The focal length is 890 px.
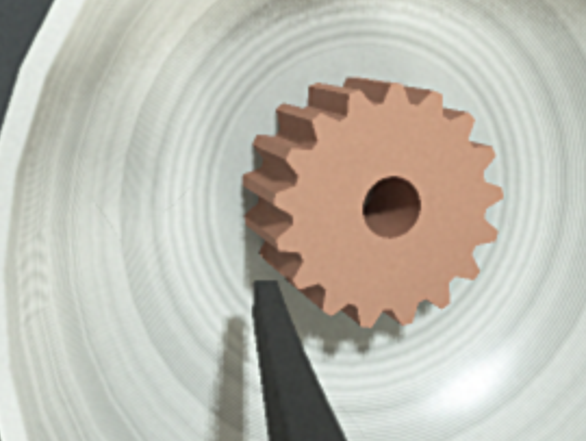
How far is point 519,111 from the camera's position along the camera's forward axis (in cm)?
18.3

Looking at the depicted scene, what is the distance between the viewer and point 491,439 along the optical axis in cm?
18.3

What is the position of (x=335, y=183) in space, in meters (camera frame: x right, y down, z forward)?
(0.007, -0.006, 0.153)

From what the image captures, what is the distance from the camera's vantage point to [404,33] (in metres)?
0.172

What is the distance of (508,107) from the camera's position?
0.598ft

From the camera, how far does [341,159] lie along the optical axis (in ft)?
0.501

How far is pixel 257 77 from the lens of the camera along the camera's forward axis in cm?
16.4

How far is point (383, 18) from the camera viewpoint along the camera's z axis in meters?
0.169

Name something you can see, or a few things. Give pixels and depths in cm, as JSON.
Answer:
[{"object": "gear", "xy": [400, 213], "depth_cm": 16.6}]

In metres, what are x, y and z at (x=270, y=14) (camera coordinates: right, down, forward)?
(-0.004, -0.037, 0.160)

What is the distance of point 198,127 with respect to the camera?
0.161 meters
